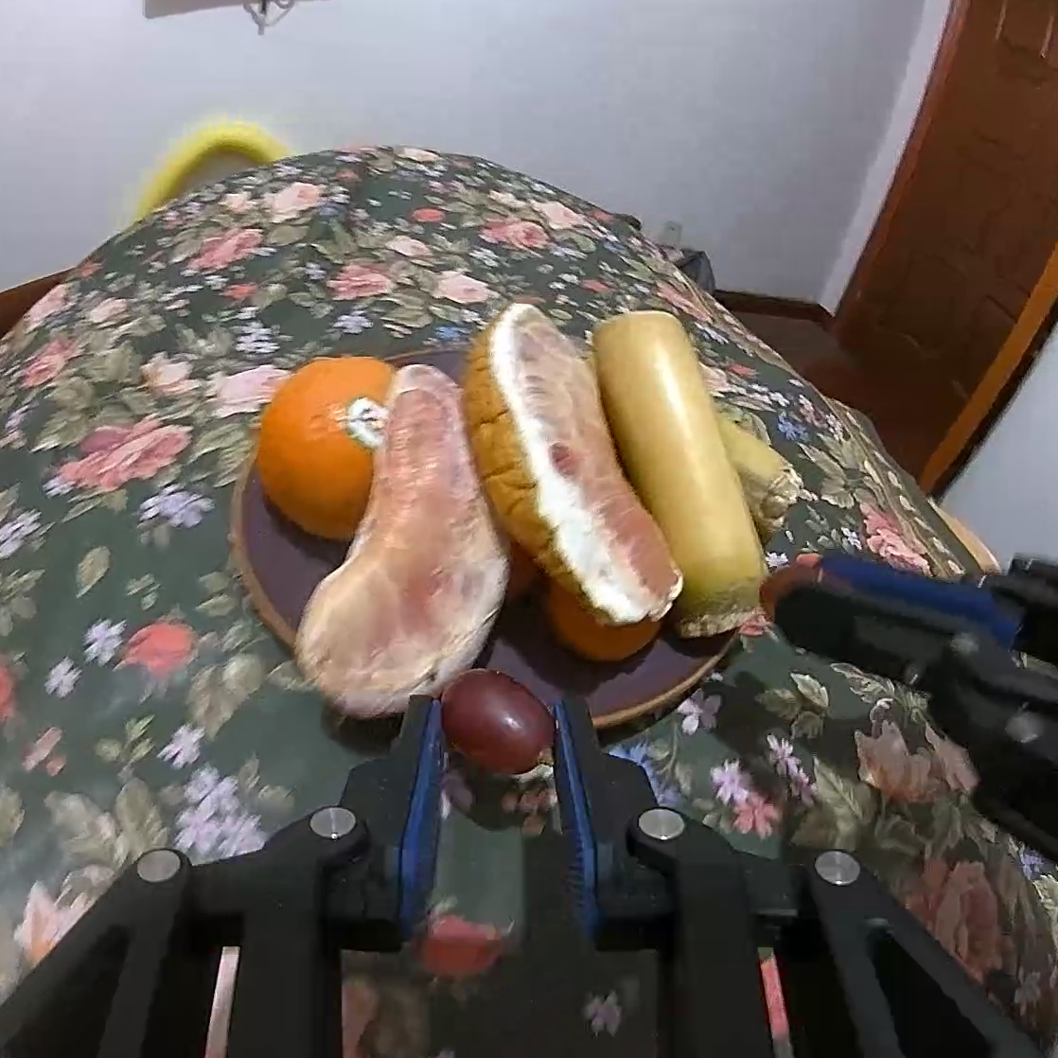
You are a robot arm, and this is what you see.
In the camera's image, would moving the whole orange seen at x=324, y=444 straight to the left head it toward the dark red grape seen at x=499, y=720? no
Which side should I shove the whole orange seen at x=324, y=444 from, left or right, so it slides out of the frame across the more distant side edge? left
